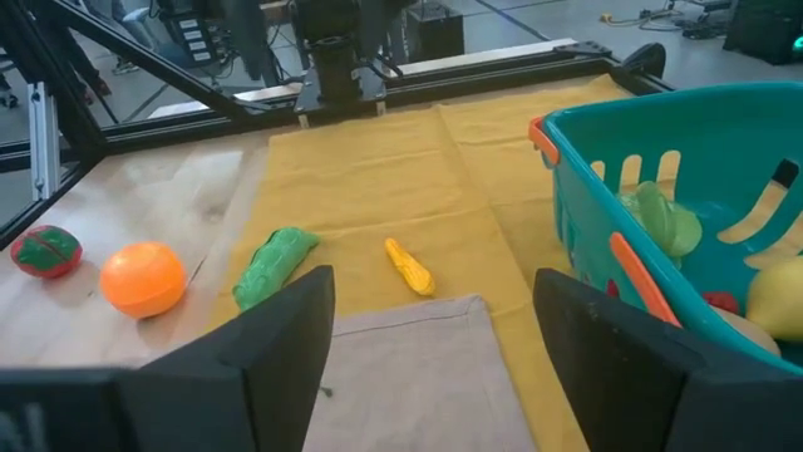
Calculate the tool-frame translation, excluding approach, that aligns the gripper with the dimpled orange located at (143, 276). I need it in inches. Left 7.5 inches, down 3.1 inches.
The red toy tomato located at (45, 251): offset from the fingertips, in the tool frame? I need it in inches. Left 12.1 inches, down 3.3 inches, forward 8.3 inches.
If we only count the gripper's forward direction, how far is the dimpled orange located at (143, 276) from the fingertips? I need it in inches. Around 6.2 inches.
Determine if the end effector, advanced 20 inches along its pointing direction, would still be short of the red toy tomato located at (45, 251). No.
